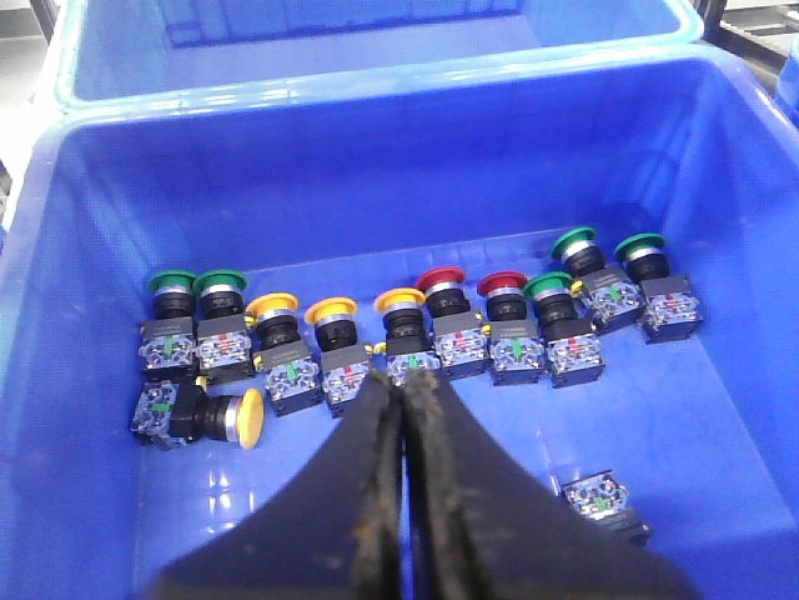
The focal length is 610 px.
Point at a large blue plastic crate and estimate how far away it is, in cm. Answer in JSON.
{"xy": [137, 55], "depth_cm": 53.9}
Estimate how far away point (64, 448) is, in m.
0.302
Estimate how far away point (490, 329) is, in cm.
43.0
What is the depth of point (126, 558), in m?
0.353
